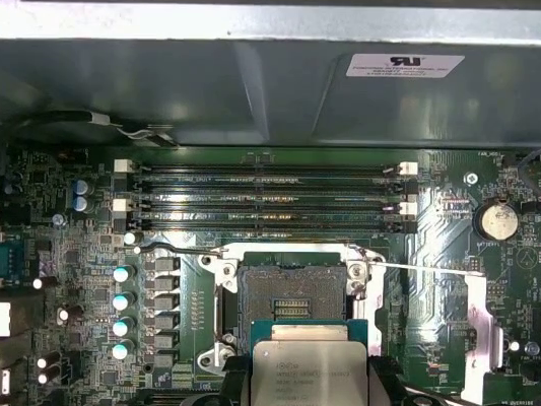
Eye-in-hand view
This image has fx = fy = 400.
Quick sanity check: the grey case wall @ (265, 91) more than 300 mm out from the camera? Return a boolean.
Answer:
false
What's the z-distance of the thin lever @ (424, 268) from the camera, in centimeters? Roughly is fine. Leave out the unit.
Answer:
22
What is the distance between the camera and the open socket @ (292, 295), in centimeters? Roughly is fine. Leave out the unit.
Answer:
22
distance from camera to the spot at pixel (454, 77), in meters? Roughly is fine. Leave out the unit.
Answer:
0.12
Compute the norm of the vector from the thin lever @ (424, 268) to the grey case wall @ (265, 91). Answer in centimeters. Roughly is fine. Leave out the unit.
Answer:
14
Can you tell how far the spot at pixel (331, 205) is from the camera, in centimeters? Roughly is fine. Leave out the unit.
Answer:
22
